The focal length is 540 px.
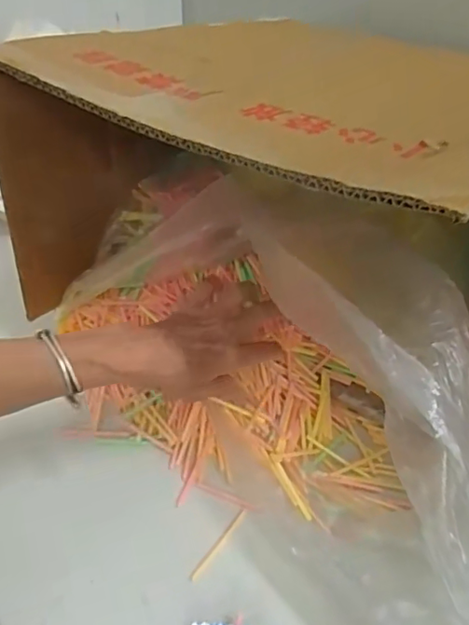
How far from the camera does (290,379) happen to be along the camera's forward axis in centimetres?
50.5

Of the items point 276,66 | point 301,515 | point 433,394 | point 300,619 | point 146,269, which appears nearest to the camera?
point 433,394

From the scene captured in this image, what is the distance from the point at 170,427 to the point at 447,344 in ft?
0.911

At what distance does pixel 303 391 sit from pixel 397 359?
233mm

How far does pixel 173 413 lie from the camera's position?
488 mm

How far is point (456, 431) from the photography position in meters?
0.252

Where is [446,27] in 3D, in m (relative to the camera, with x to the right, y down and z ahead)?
(0.224, -0.302, 0.576)

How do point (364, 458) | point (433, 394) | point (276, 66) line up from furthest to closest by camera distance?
1. point (276, 66)
2. point (364, 458)
3. point (433, 394)

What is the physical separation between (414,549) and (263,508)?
118mm

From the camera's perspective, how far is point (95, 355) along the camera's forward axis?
37.7 centimetres

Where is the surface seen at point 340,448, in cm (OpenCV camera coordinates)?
(9.3, 11.9, 47.3)

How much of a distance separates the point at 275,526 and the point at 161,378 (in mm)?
142

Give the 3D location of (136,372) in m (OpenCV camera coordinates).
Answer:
(-0.069, 0.042, 0.386)

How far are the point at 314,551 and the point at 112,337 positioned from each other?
0.209m

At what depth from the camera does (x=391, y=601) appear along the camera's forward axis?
340mm

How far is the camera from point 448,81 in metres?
0.460

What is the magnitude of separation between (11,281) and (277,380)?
1.352ft

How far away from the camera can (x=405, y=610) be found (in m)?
0.333

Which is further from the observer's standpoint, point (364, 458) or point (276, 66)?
point (276, 66)

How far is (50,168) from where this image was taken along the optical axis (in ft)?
1.680

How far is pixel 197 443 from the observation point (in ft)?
1.541

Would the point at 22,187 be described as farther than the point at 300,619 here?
Yes

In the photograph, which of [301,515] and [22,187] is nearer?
[301,515]
